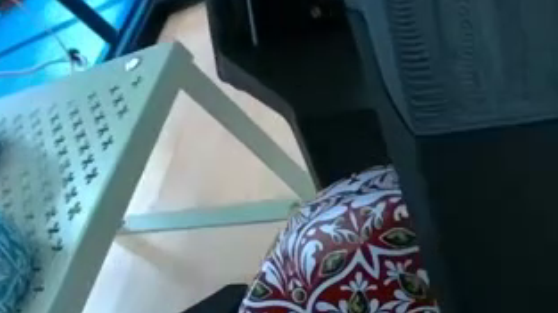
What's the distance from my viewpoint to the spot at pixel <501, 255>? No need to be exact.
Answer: Looks like 6 cm.
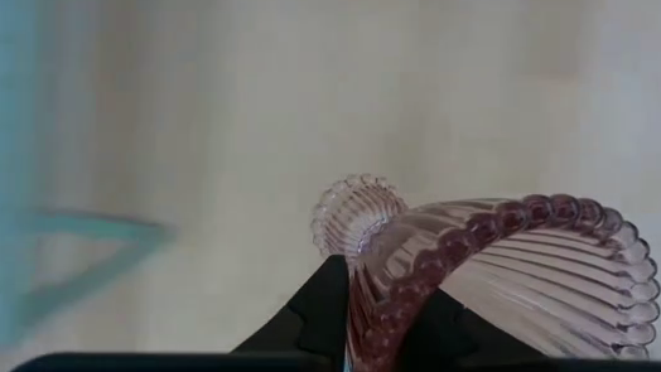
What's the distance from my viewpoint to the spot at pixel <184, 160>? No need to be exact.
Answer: Looks like 29 cm.
